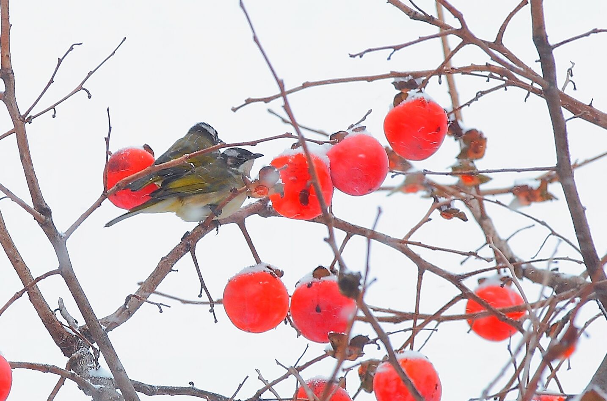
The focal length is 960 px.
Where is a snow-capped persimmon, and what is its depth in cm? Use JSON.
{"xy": [301, 186], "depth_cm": 99.0}
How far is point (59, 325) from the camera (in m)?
1.040
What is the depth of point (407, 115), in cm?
102.7
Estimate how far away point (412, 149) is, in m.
1.037
